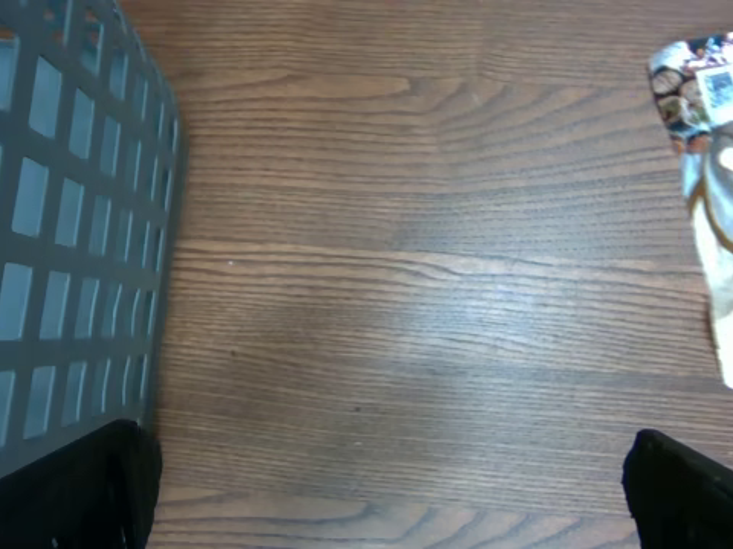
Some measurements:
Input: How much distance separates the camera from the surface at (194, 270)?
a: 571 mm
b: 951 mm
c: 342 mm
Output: c
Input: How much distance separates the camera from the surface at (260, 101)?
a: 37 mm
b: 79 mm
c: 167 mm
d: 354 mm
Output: d
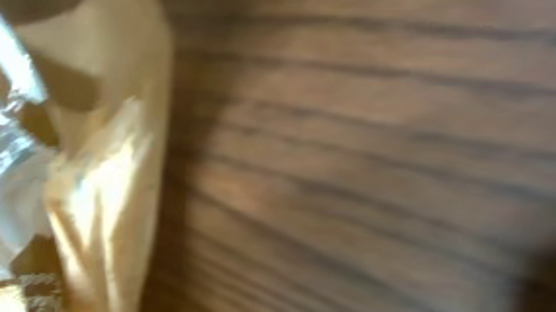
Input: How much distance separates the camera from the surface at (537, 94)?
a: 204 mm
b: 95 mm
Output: b
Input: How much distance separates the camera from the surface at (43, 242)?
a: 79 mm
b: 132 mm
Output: b
